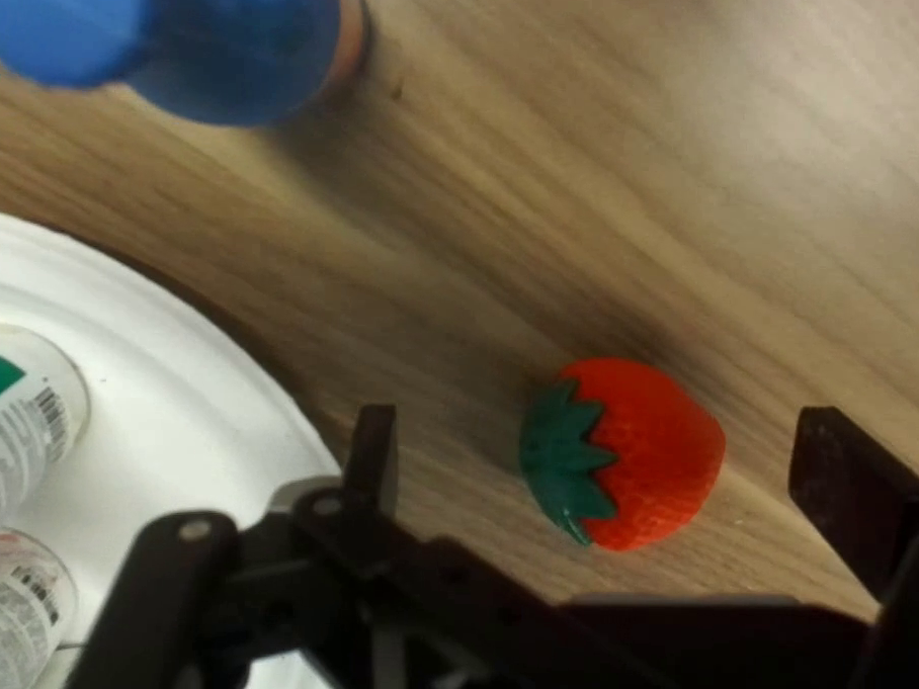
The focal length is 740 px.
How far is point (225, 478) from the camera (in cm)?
20.3
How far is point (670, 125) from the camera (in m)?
0.173
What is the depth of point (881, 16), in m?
0.166
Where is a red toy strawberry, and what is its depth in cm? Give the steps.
Pixel: (657, 445)
Opposite edges: (544, 388), (689, 521)
Span in pixels = √((689 − 544)² + (521 − 388)²) = 197 px
True span ≈ 4.4 cm
Depth = focal length × true span / span in pixels = 740 × 4.4 / 197 = 16.5 cm
